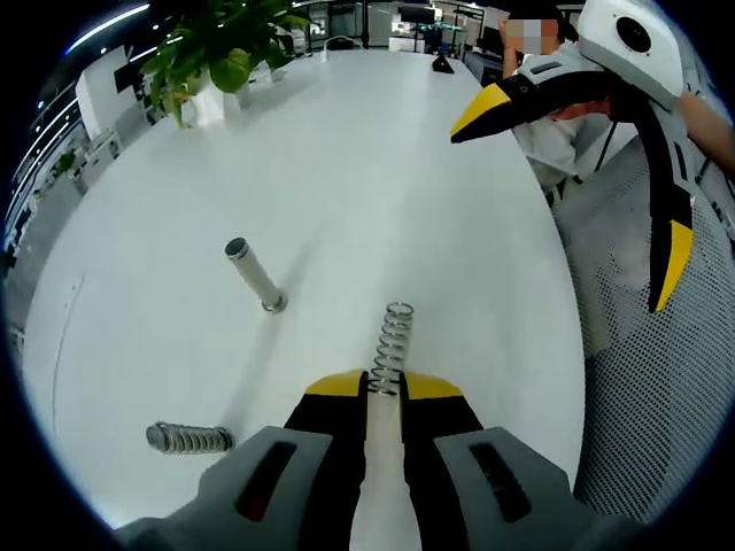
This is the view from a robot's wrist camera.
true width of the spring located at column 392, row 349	16 millimetres
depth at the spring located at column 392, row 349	131 millimetres
